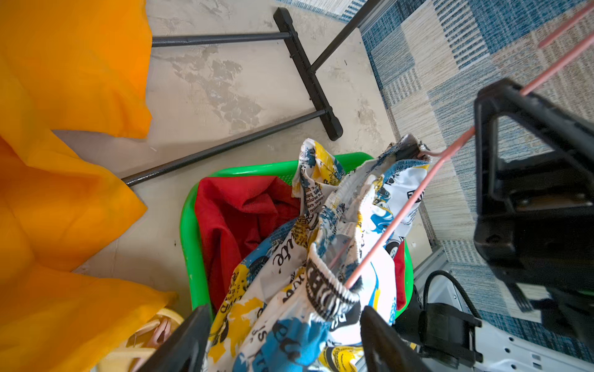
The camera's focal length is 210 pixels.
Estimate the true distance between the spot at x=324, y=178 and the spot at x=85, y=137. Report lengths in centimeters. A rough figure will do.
30 centimetres
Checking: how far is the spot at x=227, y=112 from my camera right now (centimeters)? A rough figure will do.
36 centimetres
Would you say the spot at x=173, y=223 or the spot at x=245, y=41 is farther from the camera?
the spot at x=245, y=41
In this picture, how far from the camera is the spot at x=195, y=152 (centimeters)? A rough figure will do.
32 centimetres
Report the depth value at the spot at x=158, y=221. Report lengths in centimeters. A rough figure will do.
28 centimetres
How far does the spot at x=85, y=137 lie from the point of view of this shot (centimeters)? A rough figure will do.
25 centimetres
